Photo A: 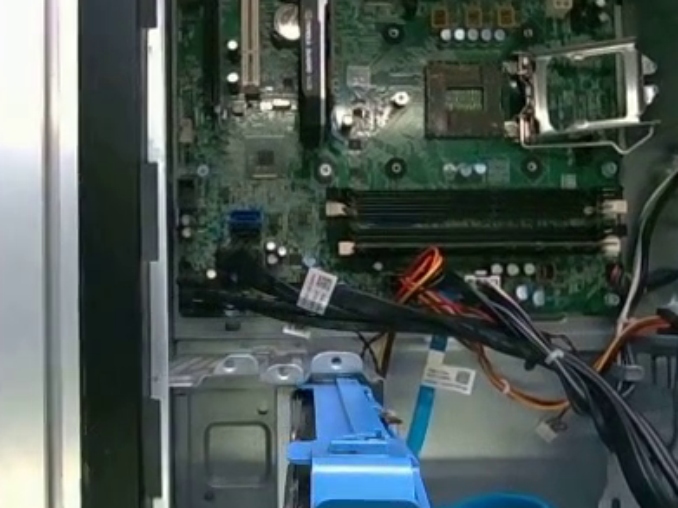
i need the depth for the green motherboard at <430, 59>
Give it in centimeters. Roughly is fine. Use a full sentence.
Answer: From the lens, the green motherboard at <430, 59> is about 39 cm away.
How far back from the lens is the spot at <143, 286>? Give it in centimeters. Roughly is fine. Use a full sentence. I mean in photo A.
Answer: The spot at <143, 286> lies at roughly 21 cm from the camera.
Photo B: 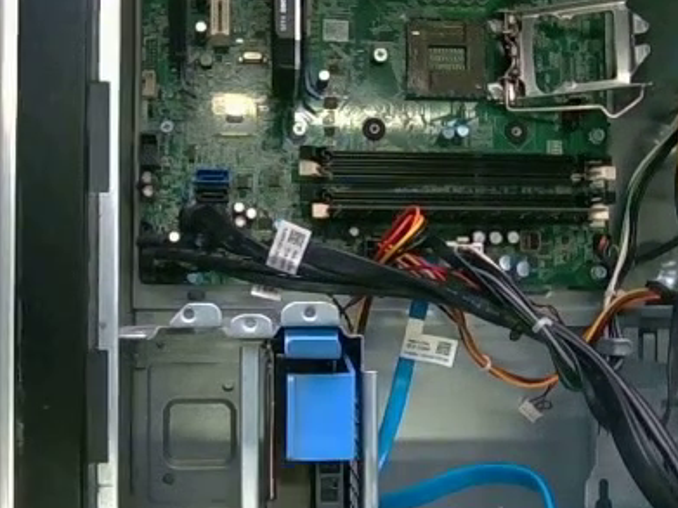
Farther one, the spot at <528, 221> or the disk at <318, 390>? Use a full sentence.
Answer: Depth comparison of the spot at <528, 221> and the disk at <318, 390>: the farther is the spot at <528, 221>.
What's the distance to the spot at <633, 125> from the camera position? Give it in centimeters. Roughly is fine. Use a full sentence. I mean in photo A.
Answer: The spot at <633, 125> is at a depth of 37 cm.
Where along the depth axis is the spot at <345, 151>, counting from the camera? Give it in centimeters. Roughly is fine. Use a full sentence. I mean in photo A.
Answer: The camera sees the spot at <345, 151> at a depth of 38 cm.
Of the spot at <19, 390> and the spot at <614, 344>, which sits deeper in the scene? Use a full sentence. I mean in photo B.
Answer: Of the spot at <19, 390> and the spot at <614, 344>, the camera is farther from the spot at <614, 344>.
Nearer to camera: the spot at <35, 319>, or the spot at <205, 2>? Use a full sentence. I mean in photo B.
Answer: Comparing the spot at <35, 319> with the spot at <205, 2>, the nearer to the camera is the spot at <35, 319>.
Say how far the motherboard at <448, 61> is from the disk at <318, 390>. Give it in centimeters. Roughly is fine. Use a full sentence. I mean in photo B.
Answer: The actual distance between the motherboard at <448, 61> and the disk at <318, 390> is close to 22 cm.
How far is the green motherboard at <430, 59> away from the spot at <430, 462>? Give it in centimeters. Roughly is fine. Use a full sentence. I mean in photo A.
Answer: The vector from the green motherboard at <430, 59> to the spot at <430, 462> has a length of 22 cm.
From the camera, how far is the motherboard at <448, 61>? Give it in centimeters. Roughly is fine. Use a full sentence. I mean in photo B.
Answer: The distance from the camera to the motherboard at <448, 61> is 37 cm.
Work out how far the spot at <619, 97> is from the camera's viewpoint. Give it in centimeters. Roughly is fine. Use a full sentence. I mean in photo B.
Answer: The camera sees the spot at <619, 97> at a depth of 35 cm.
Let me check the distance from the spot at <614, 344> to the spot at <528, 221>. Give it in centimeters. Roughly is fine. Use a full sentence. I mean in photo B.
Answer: The straight-line distance between the spot at <614, 344> and the spot at <528, 221> is 7 cm.
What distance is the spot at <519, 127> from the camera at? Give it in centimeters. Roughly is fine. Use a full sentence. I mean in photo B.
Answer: The distance between the lens and the spot at <519, 127> is 37 cm.
